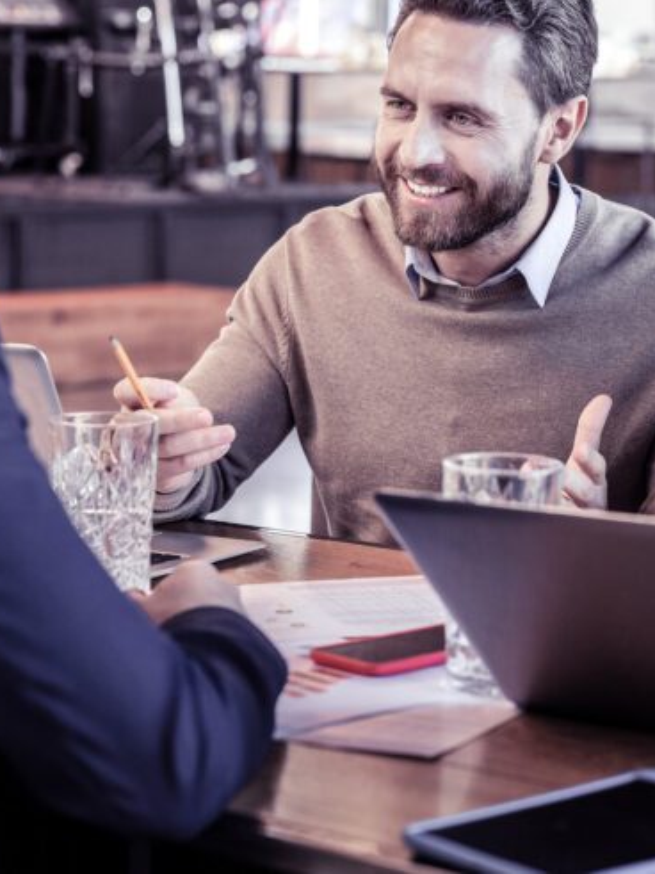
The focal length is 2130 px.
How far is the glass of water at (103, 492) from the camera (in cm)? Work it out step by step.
Edges: (123, 412), (123, 591)
Physical size ≈ 15.5 cm
Size in pixels = 591 − 412 = 179 px
Distance = focal length × physical size ÷ size in pixels = 2130 × 15.5 ÷ 179 = 184.4 cm
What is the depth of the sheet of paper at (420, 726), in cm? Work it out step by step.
Edges: (296, 741), (518, 712)
Physical size ≈ 15.3 cm
Size in pixels = √((518 − 296)² + (741 − 712)²) = 224 px
Distance = focal length × physical size ÷ size in pixels = 2130 × 15.3 ÷ 224 = 145.5 cm
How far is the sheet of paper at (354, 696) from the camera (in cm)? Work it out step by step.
Edges: (276, 735), (463, 692)
Physical size ≈ 15.7 cm
Size in pixels = √((463 − 276)² + (735 − 692)²) = 192 px
Distance = focal length × physical size ÷ size in pixels = 2130 × 15.7 ÷ 192 = 174.2 cm
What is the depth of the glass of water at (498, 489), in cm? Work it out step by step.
Edges: (495, 451), (495, 695)
Physical size ≈ 18.1 cm
Size in pixels = 695 − 451 = 244 px
Distance = focal length × physical size ÷ size in pixels = 2130 × 18.1 ÷ 244 = 158.0 cm
